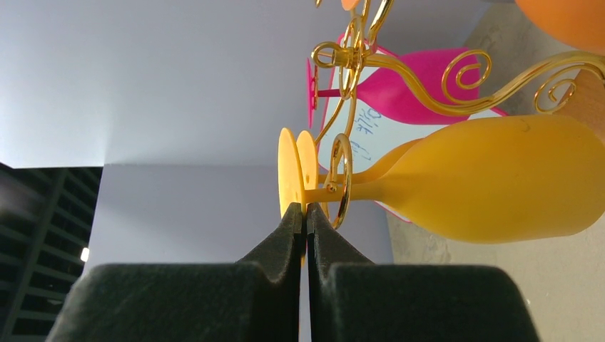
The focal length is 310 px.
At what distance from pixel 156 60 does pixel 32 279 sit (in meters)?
2.593

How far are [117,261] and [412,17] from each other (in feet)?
3.201

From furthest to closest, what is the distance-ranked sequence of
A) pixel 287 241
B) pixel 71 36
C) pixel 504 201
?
pixel 71 36 → pixel 504 201 → pixel 287 241

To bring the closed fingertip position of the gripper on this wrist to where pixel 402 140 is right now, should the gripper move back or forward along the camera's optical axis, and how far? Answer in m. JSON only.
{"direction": "forward", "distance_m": 0.438}

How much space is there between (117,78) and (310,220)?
2.372 ft

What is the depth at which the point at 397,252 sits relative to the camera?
0.907 meters

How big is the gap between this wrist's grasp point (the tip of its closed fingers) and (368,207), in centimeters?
92.3

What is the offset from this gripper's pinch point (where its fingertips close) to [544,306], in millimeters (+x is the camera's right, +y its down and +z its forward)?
(327, 165, 272)

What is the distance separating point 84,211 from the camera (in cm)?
277.0

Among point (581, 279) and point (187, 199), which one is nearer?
point (581, 279)

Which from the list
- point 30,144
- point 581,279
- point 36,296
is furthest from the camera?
point 36,296

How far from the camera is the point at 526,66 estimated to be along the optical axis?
0.454m

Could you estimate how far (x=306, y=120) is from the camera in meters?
0.842

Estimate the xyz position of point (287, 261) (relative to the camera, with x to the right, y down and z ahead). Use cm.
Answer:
(-0.5, 2.2, 7.9)

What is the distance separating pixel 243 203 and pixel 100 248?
433mm

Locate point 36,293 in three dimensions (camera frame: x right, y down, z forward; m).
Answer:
(-2.050, 0.888, 2.305)

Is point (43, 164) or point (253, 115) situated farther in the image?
point (43, 164)

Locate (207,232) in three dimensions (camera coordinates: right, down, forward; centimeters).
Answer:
(-31.2, 17.5, 95.5)

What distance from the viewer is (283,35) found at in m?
0.588

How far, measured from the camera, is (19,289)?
2.181 meters

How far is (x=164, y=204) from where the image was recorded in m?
0.977

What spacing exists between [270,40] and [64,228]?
2.862m

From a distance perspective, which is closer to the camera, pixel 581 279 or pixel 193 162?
pixel 581 279

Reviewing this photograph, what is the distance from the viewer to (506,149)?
13.7 cm

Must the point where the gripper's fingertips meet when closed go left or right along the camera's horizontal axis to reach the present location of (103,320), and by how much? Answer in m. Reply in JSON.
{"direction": "left", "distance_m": 0.019}

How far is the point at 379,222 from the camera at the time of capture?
3.357 ft

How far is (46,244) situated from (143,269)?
3.149m
